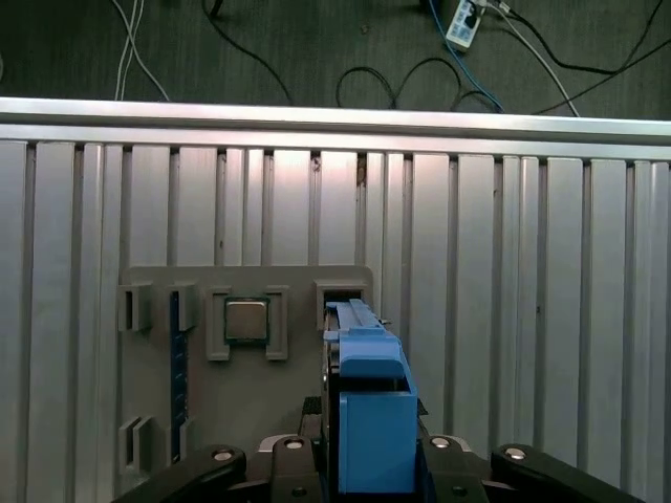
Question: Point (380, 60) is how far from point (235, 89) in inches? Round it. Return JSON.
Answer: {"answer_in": 17}

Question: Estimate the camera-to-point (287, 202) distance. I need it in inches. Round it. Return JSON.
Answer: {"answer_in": 14}

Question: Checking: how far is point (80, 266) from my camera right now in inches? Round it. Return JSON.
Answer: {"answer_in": 14}

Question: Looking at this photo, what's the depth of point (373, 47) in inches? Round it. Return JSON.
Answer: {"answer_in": 47}

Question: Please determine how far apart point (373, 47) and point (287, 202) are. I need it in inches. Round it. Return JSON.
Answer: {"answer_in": 41}

